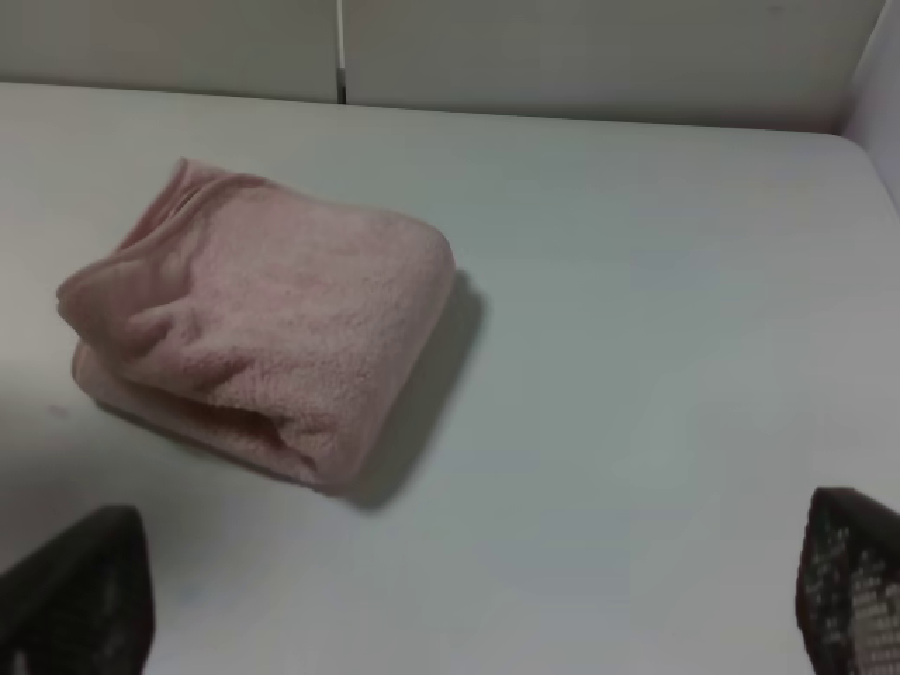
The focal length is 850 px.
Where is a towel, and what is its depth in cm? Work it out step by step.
Pixel: (269, 324)
Edge pixels: (110, 253), (410, 373)
Apparent size = √((410 − 110)² + (373 − 253)²) = 323 px
Real size ≈ 16.1 cm
Distance = focal length × real size ÷ apparent size = 850 × 16.1 ÷ 323 = 42.4 cm
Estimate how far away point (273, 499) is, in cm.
41.2
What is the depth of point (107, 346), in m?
0.417
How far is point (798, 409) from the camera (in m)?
0.478
